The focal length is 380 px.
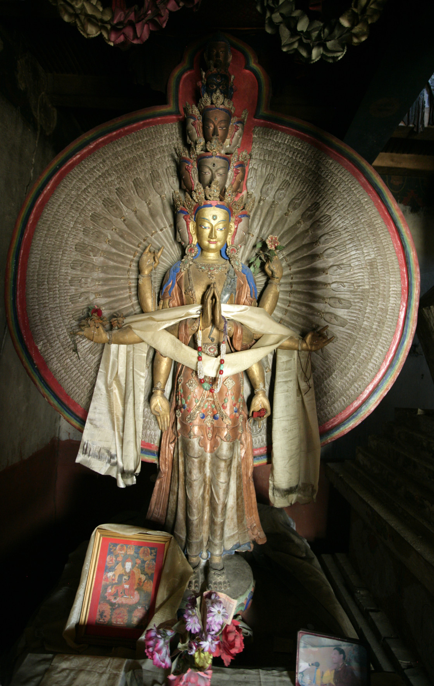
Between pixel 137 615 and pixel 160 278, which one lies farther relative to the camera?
pixel 160 278

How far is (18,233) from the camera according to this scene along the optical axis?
2.25 metres

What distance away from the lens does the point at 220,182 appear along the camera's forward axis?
221 centimetres

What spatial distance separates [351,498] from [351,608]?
0.73 m

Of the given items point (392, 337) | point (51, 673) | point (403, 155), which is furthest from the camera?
point (403, 155)

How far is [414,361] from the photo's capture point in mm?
3930

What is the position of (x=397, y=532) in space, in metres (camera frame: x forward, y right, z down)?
(2.27, 1.09, 1.14)

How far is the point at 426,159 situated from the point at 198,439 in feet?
12.1

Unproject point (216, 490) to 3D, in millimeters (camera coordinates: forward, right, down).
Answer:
(2215, -6, 864)

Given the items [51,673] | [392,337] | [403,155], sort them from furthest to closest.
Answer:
1. [403,155]
2. [392,337]
3. [51,673]

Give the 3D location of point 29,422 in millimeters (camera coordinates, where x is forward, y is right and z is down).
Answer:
(3281, -1631, 693)

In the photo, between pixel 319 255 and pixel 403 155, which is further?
pixel 403 155

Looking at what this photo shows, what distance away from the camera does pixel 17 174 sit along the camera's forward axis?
2.93m

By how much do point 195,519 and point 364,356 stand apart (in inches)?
56.0

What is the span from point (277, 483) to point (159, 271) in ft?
5.27

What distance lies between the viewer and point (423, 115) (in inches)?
126

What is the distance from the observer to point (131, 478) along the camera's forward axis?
2.42 m

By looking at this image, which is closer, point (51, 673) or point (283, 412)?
point (51, 673)

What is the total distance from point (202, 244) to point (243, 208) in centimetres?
35

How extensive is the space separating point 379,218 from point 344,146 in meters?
0.48

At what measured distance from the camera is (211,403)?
2242 millimetres

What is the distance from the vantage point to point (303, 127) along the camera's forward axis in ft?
7.49

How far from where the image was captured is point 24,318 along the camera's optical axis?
2.27 metres
